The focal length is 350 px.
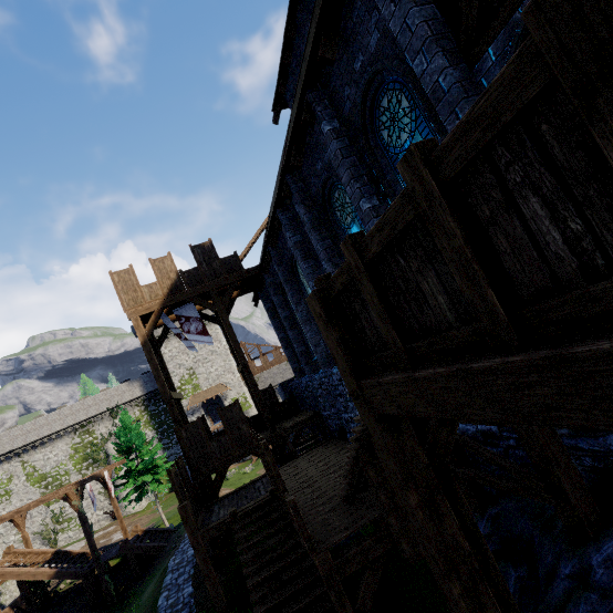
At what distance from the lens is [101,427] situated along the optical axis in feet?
154

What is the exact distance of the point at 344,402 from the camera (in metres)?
12.9

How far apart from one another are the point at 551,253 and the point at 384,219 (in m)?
1.05

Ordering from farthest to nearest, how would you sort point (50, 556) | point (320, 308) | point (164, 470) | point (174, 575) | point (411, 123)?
point (164, 470)
point (50, 556)
point (174, 575)
point (411, 123)
point (320, 308)

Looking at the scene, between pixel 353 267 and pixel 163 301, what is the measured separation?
52.2 ft

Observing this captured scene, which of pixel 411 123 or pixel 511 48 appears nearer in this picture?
pixel 511 48

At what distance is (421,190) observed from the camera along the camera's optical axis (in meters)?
1.86

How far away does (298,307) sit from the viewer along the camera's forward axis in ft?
49.5

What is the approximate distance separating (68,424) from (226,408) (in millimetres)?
42079

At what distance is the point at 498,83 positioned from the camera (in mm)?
1359

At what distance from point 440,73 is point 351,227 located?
474cm

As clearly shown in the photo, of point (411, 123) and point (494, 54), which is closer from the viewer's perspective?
point (494, 54)

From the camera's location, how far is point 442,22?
4953 millimetres

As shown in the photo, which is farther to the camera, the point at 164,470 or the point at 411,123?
the point at 164,470

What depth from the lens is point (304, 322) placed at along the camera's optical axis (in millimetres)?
14951

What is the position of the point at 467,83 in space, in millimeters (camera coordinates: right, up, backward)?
(2076, 2860, -4758)

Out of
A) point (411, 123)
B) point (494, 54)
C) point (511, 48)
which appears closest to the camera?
point (511, 48)

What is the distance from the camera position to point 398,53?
5.90 m

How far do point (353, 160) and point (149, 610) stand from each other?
17900 millimetres

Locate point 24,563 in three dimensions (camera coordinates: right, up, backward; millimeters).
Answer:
(-18695, -17127, -22393)

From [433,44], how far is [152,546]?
1142 inches

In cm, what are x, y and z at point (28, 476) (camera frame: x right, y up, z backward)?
(-3563, -2186, -4375)

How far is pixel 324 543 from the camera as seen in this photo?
683 cm
